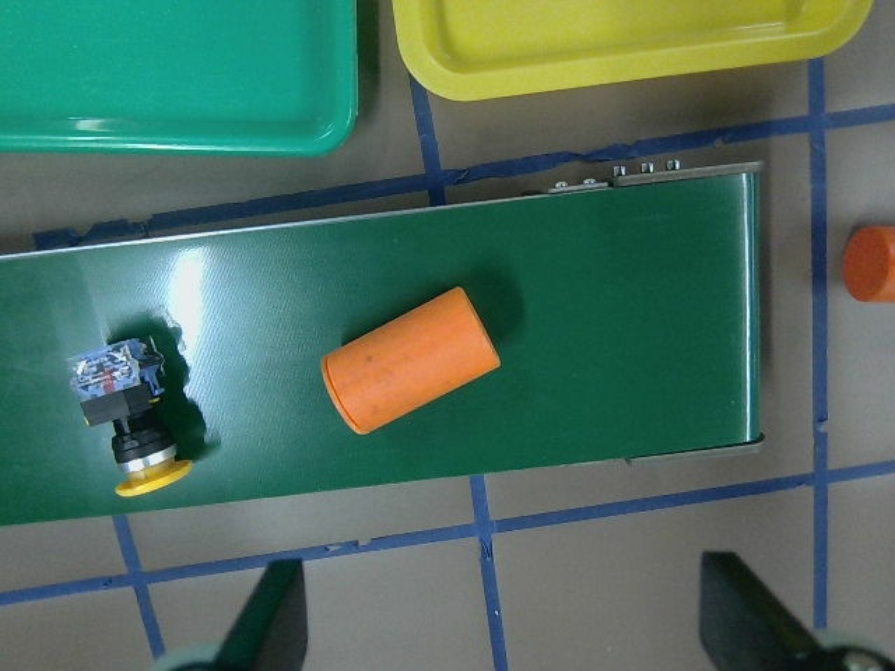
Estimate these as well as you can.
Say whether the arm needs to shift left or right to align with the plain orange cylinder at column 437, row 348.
left
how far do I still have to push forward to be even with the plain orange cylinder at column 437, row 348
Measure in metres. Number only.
0.168
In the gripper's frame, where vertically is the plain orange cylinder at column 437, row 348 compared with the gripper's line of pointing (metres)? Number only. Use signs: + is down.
-0.033
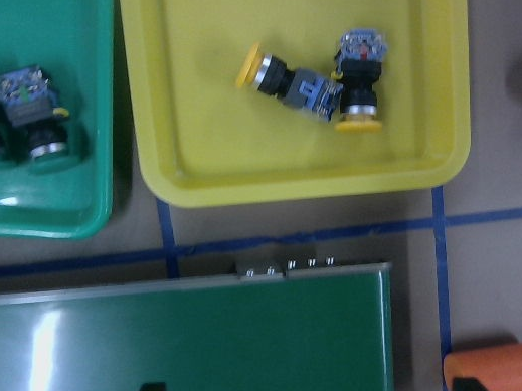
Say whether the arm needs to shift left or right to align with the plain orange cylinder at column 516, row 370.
right
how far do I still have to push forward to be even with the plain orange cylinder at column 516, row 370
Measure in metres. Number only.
0.244
